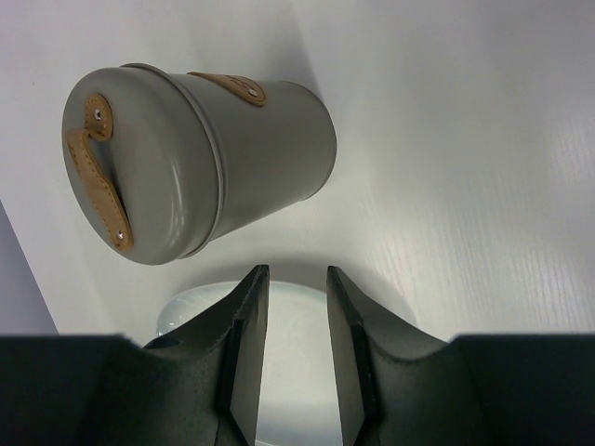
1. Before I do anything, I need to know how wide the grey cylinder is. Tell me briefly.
Around 0.096 m, I'd say.
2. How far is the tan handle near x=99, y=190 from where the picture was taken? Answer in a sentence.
It's roughly 0.185 m from the lens.
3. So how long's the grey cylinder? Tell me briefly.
Approximately 0.178 m.
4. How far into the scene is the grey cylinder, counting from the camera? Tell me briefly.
Close to 0.170 m.
